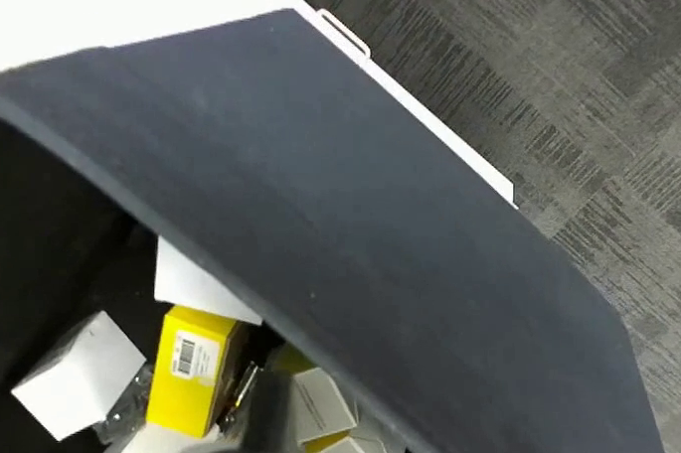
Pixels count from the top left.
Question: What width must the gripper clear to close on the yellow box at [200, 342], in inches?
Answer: 2.2 inches.

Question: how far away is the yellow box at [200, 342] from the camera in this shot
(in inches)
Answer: 20.0 inches.

